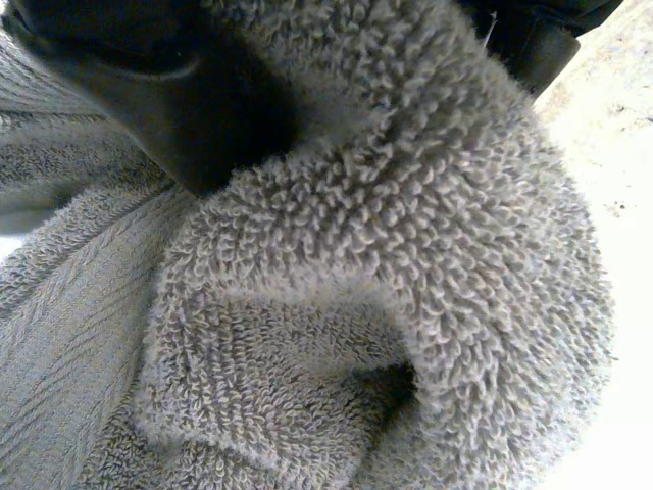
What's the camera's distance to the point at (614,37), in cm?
It's about 54.8 cm away.
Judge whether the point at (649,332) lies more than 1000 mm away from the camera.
No
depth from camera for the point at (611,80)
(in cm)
I'd say 55.6 cm.
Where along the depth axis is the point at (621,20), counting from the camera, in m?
Roughly 0.541 m.
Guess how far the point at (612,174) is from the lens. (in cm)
Close to 56.8 cm.
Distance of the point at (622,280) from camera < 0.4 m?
No
